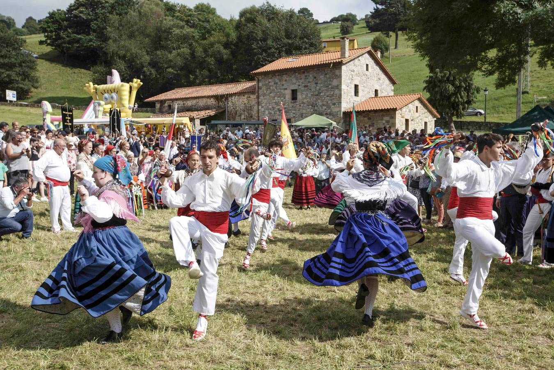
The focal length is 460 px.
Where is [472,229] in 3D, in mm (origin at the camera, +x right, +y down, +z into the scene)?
(1952, 445, 4582)

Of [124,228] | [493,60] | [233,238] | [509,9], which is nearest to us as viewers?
[124,228]

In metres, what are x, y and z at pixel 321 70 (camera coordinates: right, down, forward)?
(3.39, -8.73, 34.94)

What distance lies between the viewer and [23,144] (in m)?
10.8

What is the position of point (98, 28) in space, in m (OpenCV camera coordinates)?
(-26.72, -23.35, 68.62)

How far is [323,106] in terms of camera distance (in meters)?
35.2

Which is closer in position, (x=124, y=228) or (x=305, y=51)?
(x=124, y=228)

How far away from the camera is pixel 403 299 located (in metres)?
5.57

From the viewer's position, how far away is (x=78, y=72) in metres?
66.2

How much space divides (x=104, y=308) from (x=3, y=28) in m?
66.0

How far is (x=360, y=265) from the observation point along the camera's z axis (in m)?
4.29

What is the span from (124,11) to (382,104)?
178 feet

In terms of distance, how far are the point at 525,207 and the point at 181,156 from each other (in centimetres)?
690

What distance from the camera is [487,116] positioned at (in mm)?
41812

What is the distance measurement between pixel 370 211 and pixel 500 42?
16266mm

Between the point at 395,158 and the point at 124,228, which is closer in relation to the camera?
the point at 124,228

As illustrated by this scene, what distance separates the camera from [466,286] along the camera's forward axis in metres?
6.07

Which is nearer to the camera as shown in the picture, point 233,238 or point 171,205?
point 171,205

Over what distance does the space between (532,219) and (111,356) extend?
20.4 feet

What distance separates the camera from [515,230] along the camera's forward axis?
25.2 ft

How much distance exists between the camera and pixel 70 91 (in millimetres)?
60812

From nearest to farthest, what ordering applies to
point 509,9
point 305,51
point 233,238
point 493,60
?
point 233,238 < point 509,9 < point 493,60 < point 305,51

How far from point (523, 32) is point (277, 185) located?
44.2 ft
